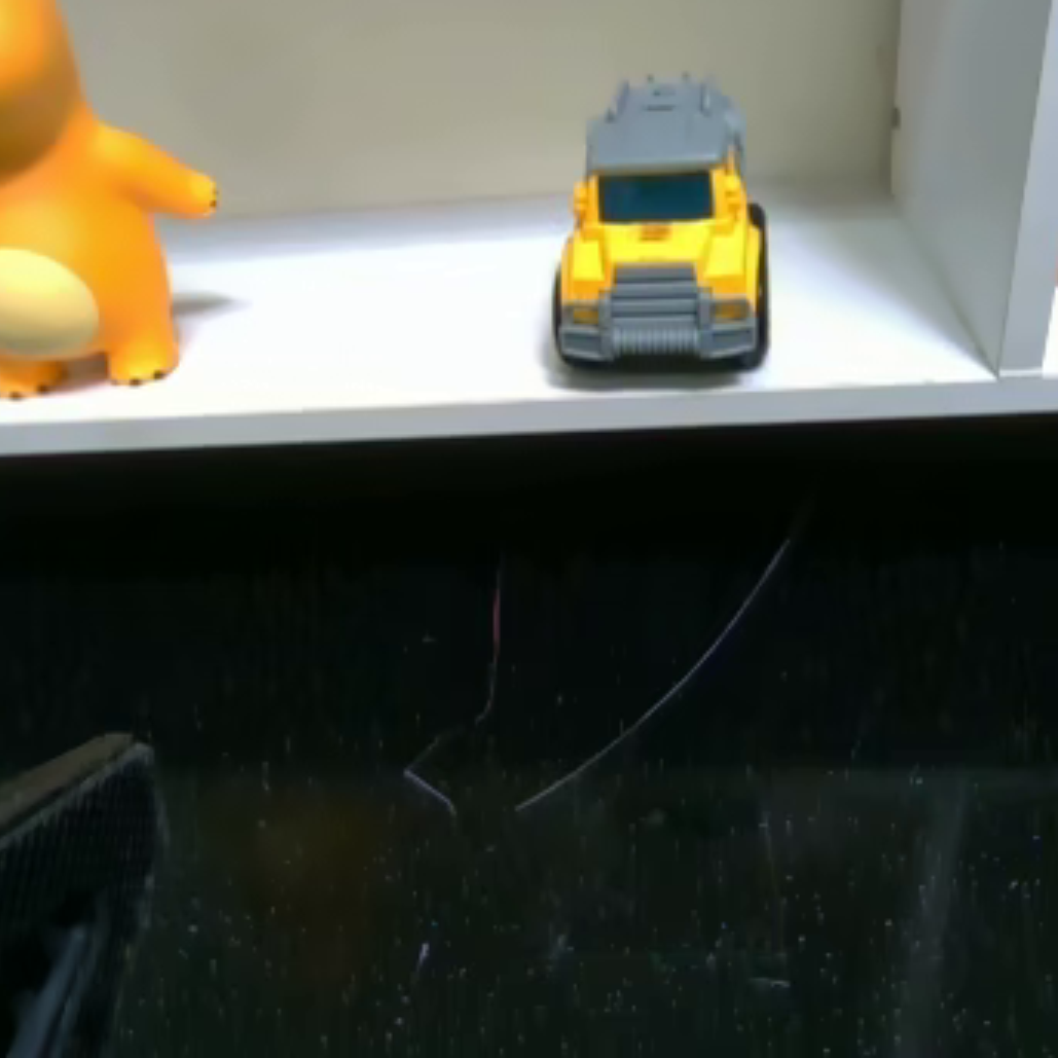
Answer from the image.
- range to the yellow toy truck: 27.0 cm
